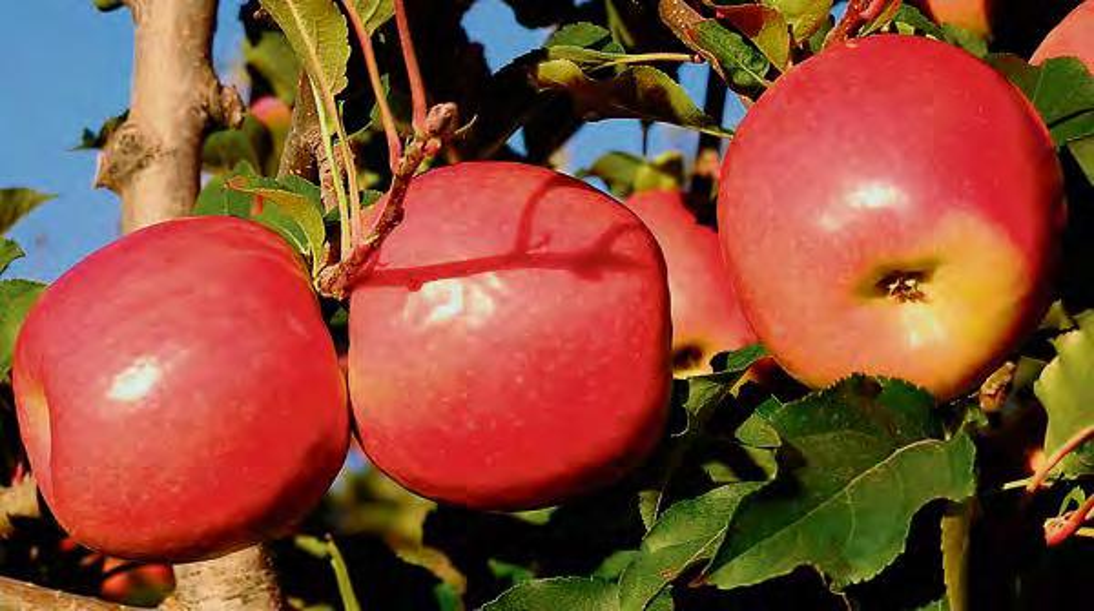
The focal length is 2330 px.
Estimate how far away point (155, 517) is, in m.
0.53
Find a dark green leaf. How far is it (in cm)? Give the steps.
Pixel: (845, 484)
Endpoints: (715, 584), (934, 414)
Size in pixels = sqrt((934 - 715)^2 + (584 - 414)^2) = 277 px
Actual size: about 6.0 cm
Depth = focal length * actual size / size in pixels = 2330 * 6.0 / 277 = 50.5 cm
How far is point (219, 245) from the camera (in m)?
0.55
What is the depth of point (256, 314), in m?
0.54
